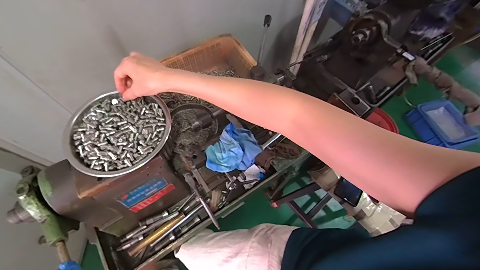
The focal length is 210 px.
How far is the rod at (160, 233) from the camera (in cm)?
57.4
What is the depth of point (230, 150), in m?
0.463
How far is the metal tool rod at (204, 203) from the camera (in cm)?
56.2
